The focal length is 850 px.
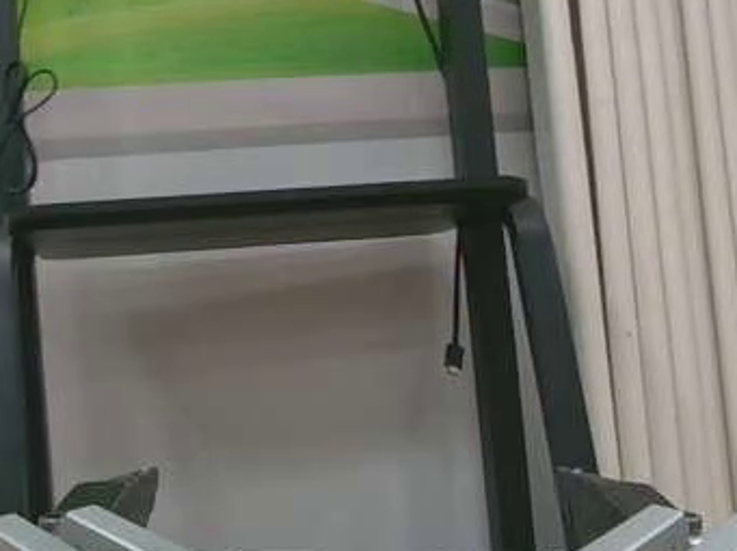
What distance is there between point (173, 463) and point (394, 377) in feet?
0.958

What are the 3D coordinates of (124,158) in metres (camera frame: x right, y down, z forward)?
(-0.299, -0.142, 1.016)

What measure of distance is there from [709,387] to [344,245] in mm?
461

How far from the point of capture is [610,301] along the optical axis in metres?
0.980

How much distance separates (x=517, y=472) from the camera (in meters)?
0.969

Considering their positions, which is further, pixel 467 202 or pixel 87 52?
pixel 87 52

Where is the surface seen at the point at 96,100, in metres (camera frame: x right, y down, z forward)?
(-0.332, -0.213, 1.012)

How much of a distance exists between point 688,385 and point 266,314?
50.0 cm

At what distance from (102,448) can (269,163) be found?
1.320ft

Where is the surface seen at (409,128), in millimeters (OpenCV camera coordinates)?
(50, -187, 1091)

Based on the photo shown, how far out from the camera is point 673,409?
97.5 cm

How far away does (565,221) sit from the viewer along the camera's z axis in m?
0.995

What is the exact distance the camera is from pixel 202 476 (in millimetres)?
1014

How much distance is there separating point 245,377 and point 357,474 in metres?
0.187

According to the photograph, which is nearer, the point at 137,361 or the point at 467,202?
the point at 467,202

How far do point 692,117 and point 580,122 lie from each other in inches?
5.43

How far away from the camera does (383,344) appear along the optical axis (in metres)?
1.069

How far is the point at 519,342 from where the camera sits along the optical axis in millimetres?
982

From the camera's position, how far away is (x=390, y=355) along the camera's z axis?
1.071m

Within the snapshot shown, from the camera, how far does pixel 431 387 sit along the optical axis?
1079 millimetres

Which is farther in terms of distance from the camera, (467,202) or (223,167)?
(223,167)
